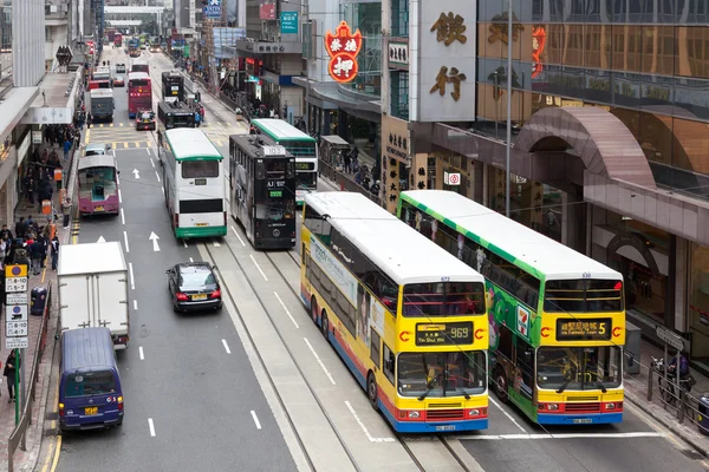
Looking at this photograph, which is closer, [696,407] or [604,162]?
[696,407]

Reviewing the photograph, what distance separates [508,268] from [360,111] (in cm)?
4224

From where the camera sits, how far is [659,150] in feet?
111

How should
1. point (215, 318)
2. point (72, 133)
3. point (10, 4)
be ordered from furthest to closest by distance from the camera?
point (72, 133) > point (10, 4) > point (215, 318)

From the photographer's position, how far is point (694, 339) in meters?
32.1

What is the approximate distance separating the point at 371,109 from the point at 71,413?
3964 centimetres

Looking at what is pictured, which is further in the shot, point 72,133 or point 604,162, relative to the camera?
point 72,133

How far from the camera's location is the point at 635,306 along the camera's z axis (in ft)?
117

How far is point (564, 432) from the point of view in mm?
25859

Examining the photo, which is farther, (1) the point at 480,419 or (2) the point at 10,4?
(2) the point at 10,4

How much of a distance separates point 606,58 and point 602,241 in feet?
20.6

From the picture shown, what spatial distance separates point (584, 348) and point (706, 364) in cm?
821

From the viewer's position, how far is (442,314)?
24281 mm

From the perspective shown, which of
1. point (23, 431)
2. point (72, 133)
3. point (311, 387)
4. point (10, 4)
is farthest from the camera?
point (72, 133)

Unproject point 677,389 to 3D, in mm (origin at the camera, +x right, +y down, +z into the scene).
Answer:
(8120, 3875, 27297)

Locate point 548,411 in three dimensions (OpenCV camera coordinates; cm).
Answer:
(453, 409, 2530)

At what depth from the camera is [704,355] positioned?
3194cm

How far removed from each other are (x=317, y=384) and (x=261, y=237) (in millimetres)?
18101

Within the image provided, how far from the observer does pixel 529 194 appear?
146 feet

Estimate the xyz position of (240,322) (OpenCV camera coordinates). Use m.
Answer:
(-3.80, 2.89, 36.19)

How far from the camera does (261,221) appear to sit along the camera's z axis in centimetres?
4672

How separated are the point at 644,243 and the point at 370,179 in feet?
102

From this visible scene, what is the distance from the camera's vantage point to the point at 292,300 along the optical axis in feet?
128
